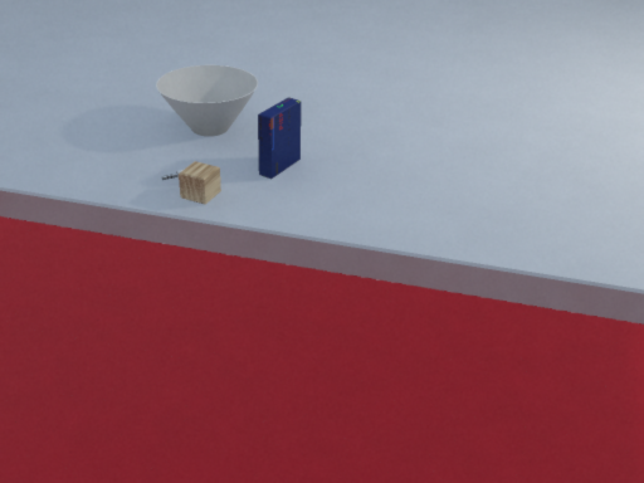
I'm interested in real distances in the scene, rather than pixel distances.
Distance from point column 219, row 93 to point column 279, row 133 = 0.138 m
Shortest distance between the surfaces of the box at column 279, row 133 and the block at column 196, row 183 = 0.043 m
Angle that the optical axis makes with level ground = 33 deg
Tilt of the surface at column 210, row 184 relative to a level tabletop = 89 deg
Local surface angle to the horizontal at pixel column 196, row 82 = 58 deg
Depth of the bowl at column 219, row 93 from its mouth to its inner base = 0.044 m
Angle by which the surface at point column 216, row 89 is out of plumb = 33 deg
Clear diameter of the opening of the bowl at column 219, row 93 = 0.093 m
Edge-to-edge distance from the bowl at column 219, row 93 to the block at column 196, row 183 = 0.070 m
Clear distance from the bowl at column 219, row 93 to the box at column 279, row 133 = 0.047 m
